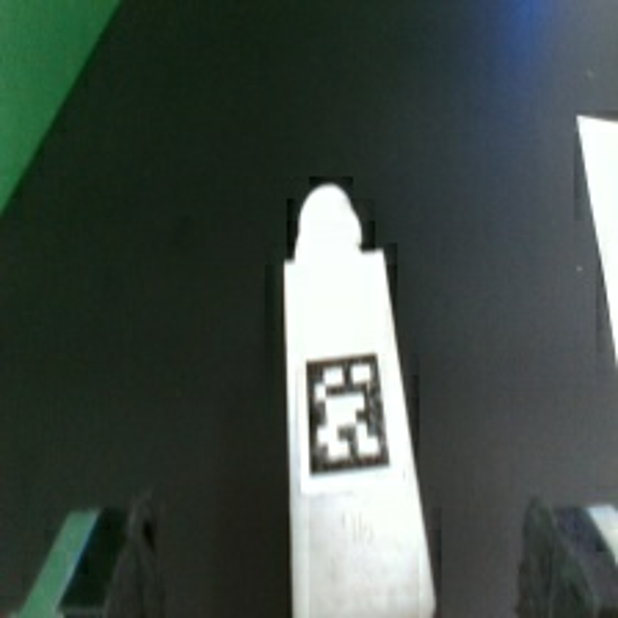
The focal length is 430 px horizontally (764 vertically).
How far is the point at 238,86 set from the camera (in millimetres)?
225

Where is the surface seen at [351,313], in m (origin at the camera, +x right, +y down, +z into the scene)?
(0.011, 0.001, 0.122)

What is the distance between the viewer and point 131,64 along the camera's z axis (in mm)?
237

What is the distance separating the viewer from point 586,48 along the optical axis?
9.04 inches

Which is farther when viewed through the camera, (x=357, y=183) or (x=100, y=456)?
(x=357, y=183)

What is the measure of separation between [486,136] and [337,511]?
14.6 centimetres

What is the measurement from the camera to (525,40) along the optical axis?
0.766 feet

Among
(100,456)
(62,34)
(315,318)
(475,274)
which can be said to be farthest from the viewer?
(62,34)

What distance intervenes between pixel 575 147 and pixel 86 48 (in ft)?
0.82

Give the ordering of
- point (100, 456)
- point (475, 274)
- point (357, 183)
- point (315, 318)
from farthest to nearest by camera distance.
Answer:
point (357, 183) → point (475, 274) → point (100, 456) → point (315, 318)

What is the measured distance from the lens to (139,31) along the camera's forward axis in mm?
250

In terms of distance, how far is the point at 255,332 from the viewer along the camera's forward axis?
16.2 centimetres

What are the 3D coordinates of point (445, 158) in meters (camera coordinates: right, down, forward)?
(0.060, -0.037, 0.197)

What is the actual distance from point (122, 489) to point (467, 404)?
0.11 meters

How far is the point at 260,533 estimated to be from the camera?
131 millimetres

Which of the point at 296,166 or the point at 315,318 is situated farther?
the point at 296,166

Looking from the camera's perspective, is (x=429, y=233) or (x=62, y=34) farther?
(x=62, y=34)

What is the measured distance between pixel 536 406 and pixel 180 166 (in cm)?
15.6

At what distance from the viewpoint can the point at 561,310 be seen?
6.34 inches

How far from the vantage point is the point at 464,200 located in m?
0.19

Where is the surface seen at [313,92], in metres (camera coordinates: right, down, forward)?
(0.000, -0.061, 0.221)

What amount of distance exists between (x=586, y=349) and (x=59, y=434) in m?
0.18

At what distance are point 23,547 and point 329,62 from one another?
0.589 ft
